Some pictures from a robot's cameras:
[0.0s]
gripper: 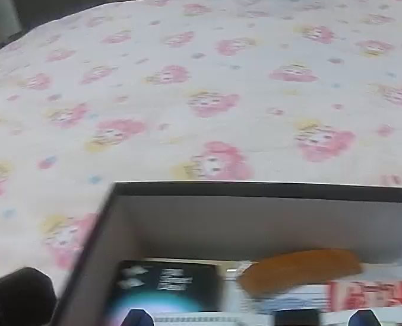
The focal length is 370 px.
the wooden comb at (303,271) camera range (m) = 0.32
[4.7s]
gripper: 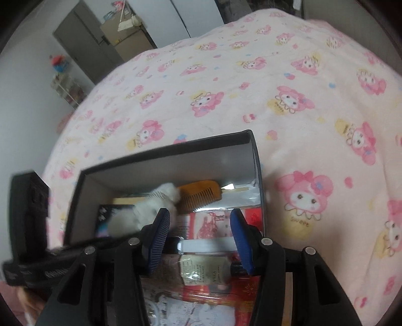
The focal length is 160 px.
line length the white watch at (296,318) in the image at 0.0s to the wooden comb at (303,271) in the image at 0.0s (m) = 0.06
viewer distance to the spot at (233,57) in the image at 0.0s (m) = 0.75
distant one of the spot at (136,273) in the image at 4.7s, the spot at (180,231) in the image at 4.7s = spot at (180,231) in the image at 4.7s
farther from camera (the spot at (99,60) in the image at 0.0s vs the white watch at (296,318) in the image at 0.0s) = spot at (99,60) in the image at 0.0s
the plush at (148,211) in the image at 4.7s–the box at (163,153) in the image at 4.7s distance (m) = 0.07
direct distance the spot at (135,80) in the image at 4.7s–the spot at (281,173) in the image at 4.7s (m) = 0.71
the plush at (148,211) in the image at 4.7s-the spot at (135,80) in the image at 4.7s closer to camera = plush at (148,211) in the image at 4.7s
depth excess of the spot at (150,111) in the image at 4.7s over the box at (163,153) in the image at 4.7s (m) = 0.21
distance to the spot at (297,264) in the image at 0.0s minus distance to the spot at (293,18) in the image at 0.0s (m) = -0.54
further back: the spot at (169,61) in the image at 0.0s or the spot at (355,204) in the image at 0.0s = spot at (169,61) in the image at 0.0s
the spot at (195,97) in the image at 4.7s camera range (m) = 0.35
